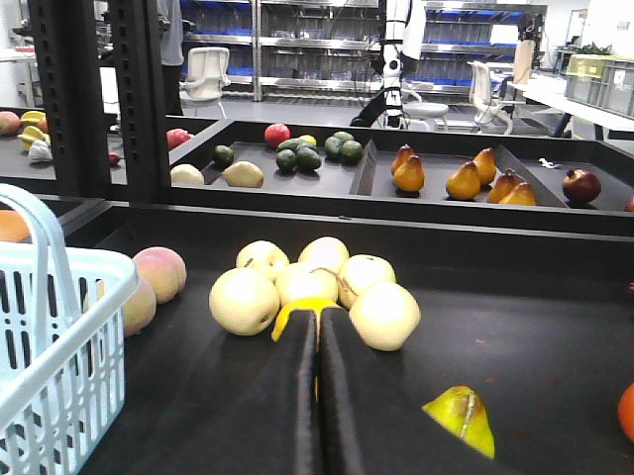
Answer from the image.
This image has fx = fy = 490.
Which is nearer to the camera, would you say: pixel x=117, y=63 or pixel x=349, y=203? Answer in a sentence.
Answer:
Looking at pixel x=117, y=63 and pixel x=349, y=203, the camera sits closer to pixel x=117, y=63.
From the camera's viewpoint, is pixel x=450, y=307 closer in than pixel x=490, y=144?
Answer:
yes
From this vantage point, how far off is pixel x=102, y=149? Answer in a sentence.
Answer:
The distance from the camera to pixel x=102, y=149 is 35.5 inches.
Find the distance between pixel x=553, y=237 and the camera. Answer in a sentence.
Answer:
Seen from the camera, pixel x=553, y=237 lies at a depth of 30.6 inches.
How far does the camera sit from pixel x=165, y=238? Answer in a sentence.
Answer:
From where the picture was taken, pixel x=165, y=238 is about 33.2 inches away.
